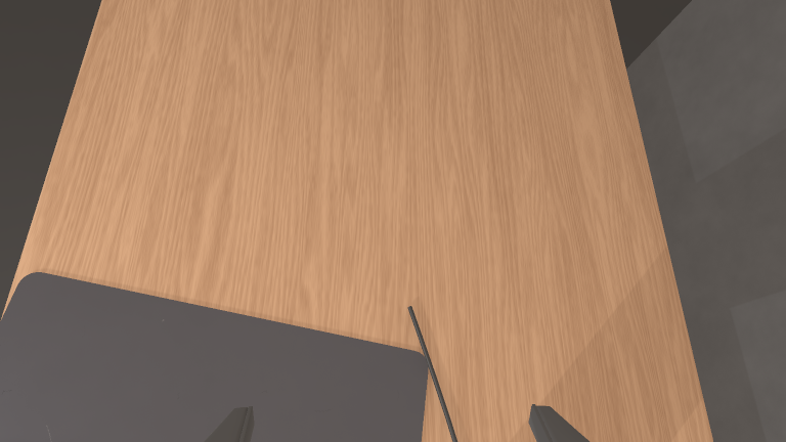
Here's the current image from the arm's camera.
gripper tip distance to the spot at pixel x=0, y=441 ... 12.9 inches
jaw tip to the spot at pixel x=188, y=367 distance ... 11.1 inches
